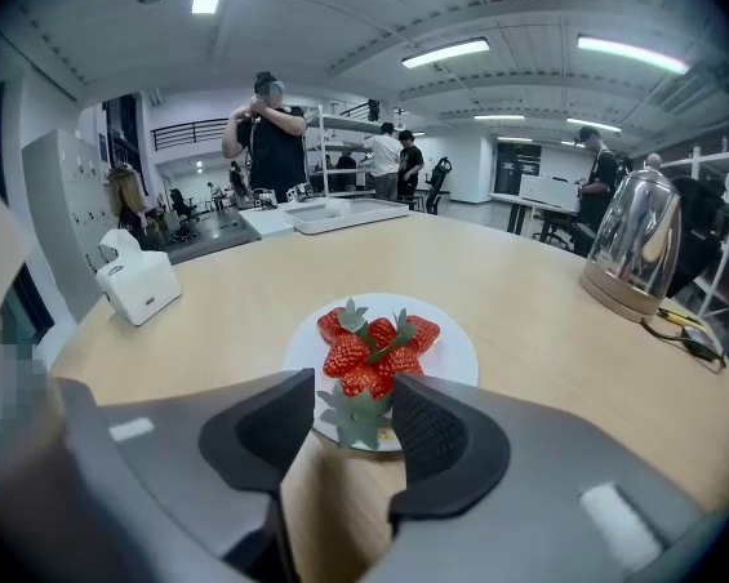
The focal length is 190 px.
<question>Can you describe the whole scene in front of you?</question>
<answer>My gripper's dark jaws are open in front of a white plate of strawberries on a light wooden table, with a white tissue box to the left and a shiny kettle to the right. Beyond the table, a person in a dark top stands near a white tray, and other people are around shelves and desks. The room is a large, open workspace with grey lockers on the left and bright strip lights on the ceiling.</answer>
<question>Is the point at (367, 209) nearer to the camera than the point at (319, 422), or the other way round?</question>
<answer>The point at (319, 422).</answer>
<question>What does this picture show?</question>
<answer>A gripper is reaching toward a white plate of red strawberries with green leaves on a light wooden table, in a large room with several people in the background.</answer>
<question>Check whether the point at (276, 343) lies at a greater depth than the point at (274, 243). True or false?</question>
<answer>False.</answer>
